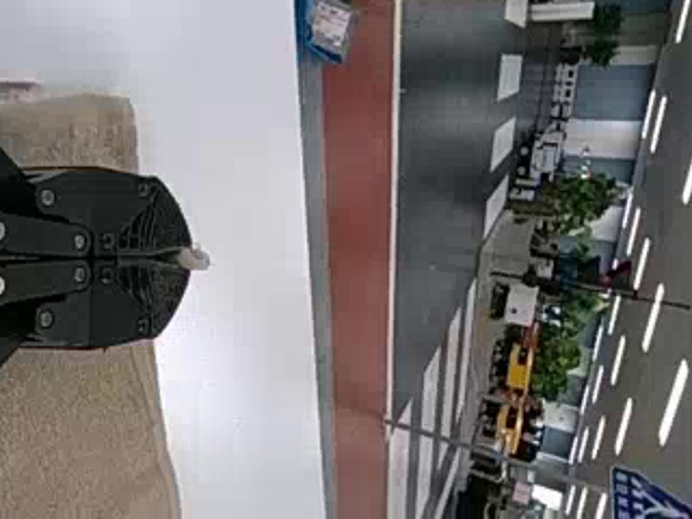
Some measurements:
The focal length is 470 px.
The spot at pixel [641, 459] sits 728.9 cm from the camera.
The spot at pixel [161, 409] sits 29.0 cm from the camera.
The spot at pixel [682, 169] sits 795.5 cm from the camera.
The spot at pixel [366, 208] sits 276.4 cm from the camera.
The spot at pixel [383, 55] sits 257.6 cm from the camera.
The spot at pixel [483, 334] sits 789.2 cm from the camera.
